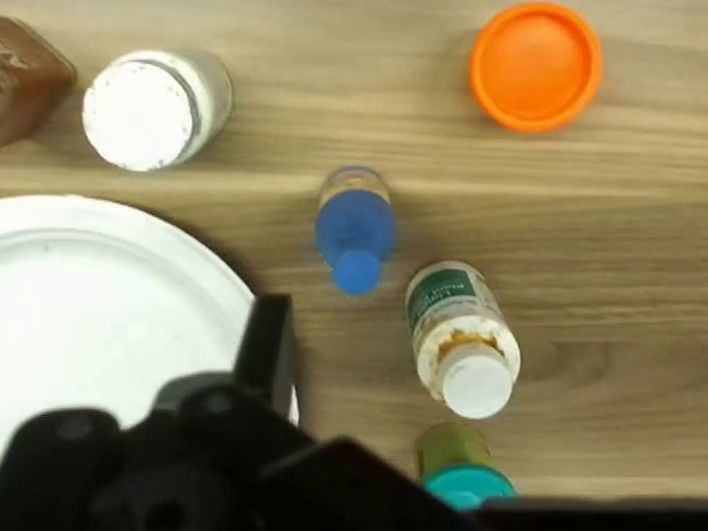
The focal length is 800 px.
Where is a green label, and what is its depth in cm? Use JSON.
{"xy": [447, 283], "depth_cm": 35.3}
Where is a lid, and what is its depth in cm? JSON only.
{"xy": [534, 59], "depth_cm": 31.5}
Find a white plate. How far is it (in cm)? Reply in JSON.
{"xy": [52, 303], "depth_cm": 39.0}
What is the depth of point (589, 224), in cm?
38.5
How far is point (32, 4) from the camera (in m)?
0.36
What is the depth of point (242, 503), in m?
0.10
